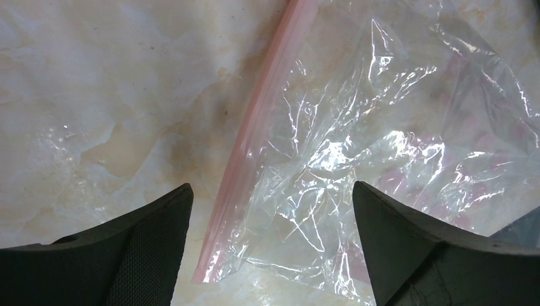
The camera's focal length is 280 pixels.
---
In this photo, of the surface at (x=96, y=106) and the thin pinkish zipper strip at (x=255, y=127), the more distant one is the thin pinkish zipper strip at (x=255, y=127).
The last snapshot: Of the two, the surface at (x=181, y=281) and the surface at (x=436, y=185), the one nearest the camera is the surface at (x=181, y=281).
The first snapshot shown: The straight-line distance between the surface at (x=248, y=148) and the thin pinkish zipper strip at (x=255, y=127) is 1.5 cm.
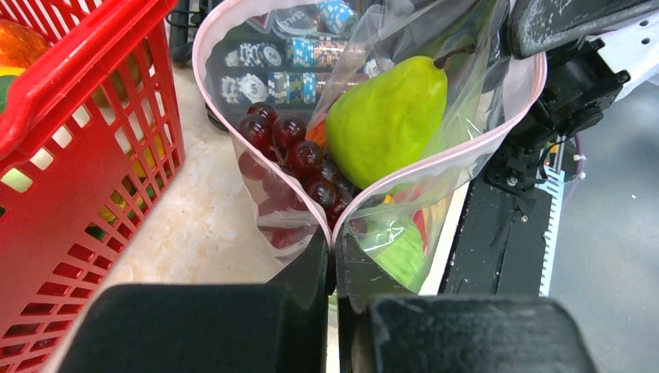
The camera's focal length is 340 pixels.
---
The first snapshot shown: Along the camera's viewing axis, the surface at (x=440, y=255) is 7.2 cm out.
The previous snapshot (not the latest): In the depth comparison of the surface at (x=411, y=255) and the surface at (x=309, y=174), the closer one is the surface at (x=411, y=255).
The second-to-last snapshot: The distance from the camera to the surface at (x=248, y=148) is 19.4 cm.
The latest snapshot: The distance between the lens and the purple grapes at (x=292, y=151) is 19.2 cm.
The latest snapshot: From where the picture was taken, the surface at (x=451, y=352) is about 3.1 cm away.
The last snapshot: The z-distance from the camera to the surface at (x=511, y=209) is 44.7 cm.
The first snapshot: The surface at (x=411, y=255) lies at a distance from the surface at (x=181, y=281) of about 17.4 cm.
